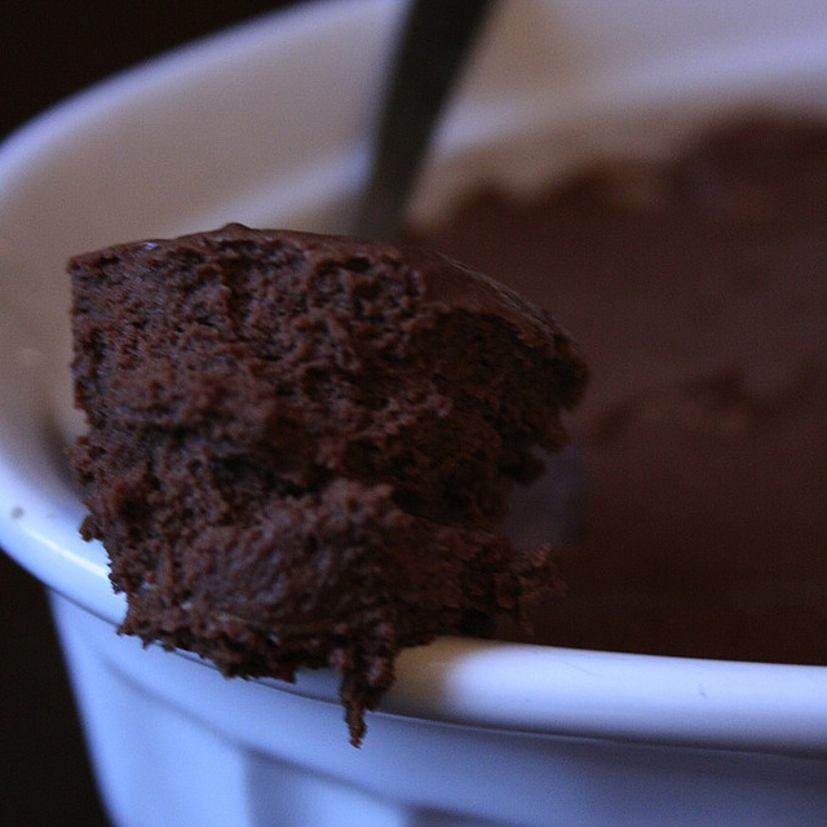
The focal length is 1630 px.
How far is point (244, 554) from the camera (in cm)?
15.0
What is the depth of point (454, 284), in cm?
16.1
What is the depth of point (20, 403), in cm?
20.5
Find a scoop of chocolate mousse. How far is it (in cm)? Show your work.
Pixel: (310, 446)
Endpoints: (74, 372), (547, 547)
Size in pixels = √((547 - 74)² + (547 - 372)²) = 504 px
Actual size ≈ 4.9 cm
Distance from the camera = focal length · actual size / size in pixels = 1630 · 4.9 / 504 = 15.8 cm
